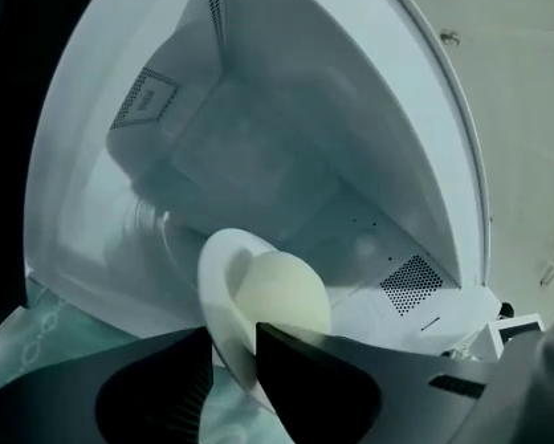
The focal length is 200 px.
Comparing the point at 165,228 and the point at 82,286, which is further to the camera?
the point at 165,228

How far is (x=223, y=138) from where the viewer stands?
0.30 m

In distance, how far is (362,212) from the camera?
31.5 cm

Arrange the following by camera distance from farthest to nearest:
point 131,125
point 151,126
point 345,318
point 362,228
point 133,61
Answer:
point 362,228 → point 345,318 → point 151,126 → point 131,125 → point 133,61

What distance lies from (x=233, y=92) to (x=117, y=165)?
202 mm

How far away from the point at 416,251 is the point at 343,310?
11.1 centimetres

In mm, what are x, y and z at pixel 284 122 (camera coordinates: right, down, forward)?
(15, -155, 301)

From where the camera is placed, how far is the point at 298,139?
321 millimetres

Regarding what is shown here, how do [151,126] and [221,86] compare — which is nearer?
[151,126]

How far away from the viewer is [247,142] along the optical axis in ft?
1.03

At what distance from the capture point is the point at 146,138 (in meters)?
0.20

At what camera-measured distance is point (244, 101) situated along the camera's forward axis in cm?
27.6

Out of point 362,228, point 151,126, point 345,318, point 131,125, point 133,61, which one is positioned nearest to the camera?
point 133,61

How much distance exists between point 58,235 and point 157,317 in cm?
8.3

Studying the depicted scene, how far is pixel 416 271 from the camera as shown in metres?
0.21

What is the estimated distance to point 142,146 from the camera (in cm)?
19.1

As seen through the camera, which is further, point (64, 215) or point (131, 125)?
point (131, 125)

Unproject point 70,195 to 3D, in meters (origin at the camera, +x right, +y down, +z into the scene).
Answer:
(-0.097, -0.015, 0.064)

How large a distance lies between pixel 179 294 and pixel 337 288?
207 mm

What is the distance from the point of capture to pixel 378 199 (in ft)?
0.91

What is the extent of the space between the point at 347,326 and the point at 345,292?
0.04 meters

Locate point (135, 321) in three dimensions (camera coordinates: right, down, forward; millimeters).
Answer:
(-95, 70, 107)

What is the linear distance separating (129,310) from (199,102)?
0.900 ft
